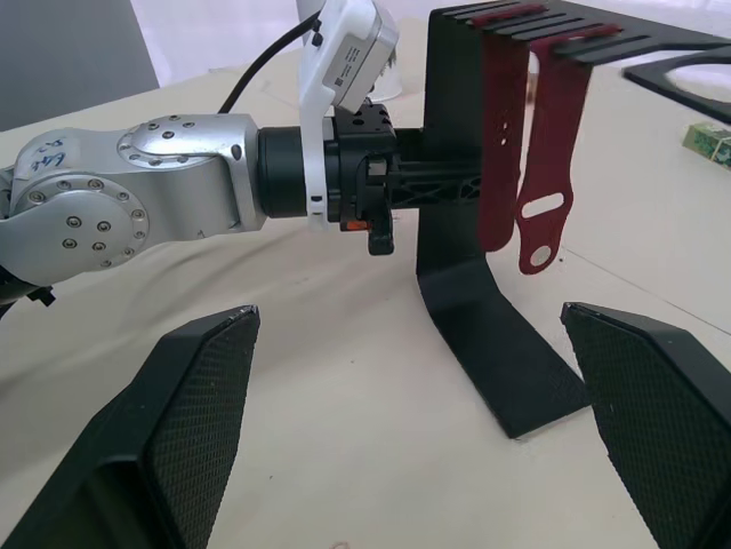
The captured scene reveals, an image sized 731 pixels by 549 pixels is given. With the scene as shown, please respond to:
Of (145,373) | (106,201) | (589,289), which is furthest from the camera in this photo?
(589,289)

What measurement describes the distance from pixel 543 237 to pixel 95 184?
0.212 meters

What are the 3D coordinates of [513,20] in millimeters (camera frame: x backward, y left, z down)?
(-169, -57, -96)

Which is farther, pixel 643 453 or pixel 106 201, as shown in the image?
pixel 106 201

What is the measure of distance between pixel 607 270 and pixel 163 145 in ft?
0.930

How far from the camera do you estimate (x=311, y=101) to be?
0.643ft

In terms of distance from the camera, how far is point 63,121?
0.578 meters

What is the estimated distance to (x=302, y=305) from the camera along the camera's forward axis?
11.77 inches

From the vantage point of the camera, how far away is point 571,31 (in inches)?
5.97

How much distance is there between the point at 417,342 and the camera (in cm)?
27.0

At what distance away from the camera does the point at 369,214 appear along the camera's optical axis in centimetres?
23.1

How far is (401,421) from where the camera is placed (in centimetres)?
23.2

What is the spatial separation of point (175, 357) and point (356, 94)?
158 mm

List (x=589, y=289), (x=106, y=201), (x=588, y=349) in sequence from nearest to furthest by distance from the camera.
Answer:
1. (x=588, y=349)
2. (x=106, y=201)
3. (x=589, y=289)

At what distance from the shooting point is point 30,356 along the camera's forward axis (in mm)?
280

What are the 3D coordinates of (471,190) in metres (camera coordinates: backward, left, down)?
(-0.239, -0.057, -0.043)

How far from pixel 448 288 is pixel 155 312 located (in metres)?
0.197

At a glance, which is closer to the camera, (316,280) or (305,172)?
(305,172)

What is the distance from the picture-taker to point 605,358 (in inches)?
3.37

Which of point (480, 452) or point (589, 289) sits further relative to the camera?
point (589, 289)

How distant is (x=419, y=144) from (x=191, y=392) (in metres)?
0.195

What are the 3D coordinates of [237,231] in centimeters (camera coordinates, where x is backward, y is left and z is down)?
(-24.0, 6.9, -2.1)

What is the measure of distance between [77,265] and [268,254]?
0.144m
